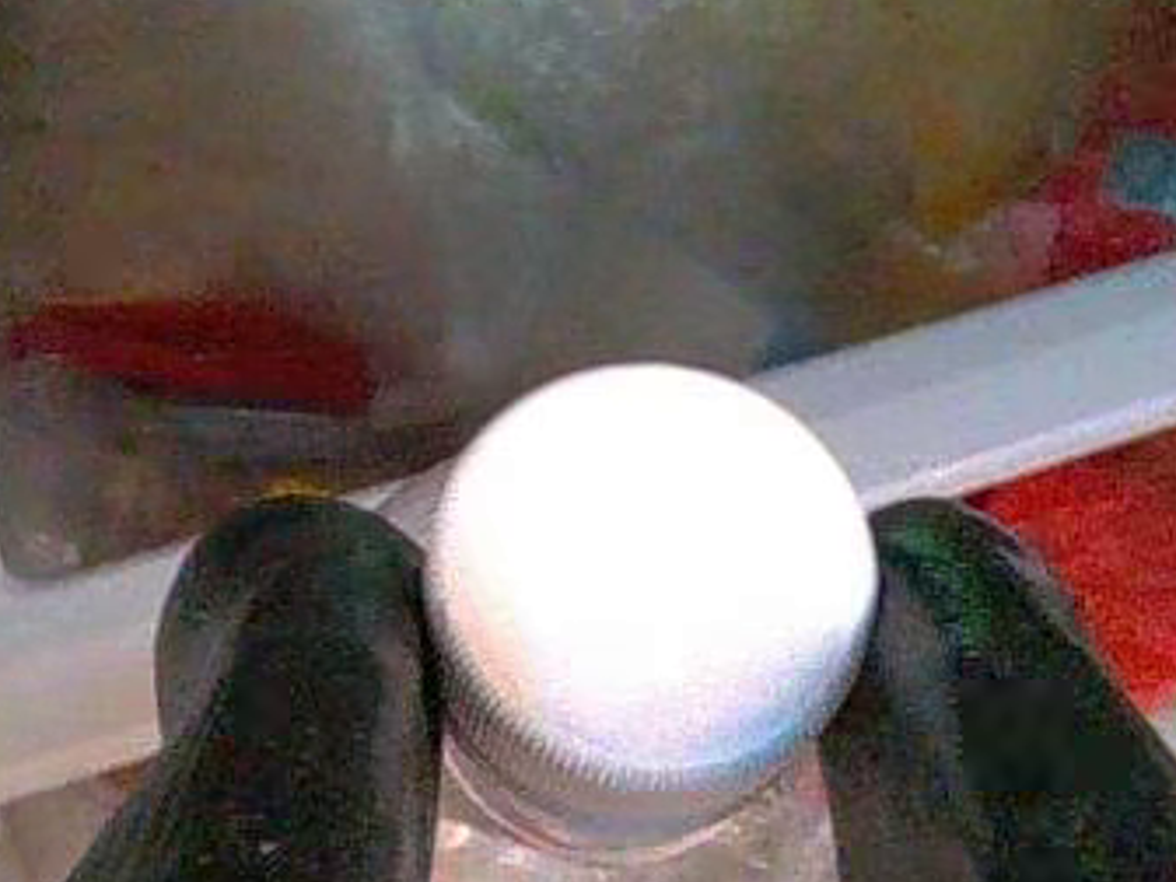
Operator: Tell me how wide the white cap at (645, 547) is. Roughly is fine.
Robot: 3cm
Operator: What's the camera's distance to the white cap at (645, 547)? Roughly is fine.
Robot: 9cm
